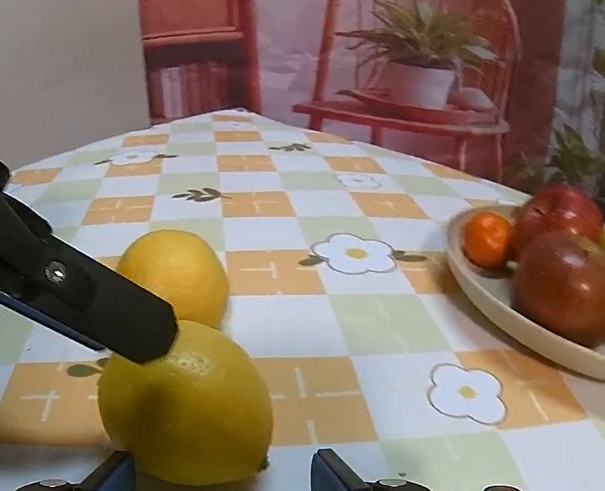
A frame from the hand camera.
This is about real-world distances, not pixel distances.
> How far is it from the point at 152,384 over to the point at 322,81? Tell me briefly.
Around 88 cm.
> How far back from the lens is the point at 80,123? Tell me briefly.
Roughly 120 cm.
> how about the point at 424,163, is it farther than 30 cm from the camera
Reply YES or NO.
YES
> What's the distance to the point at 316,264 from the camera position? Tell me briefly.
32 cm or so.
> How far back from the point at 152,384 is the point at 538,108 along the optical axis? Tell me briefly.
Looks like 85 cm.
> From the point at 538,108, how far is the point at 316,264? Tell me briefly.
It's about 90 cm.
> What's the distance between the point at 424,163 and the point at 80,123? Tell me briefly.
My estimate is 99 cm.
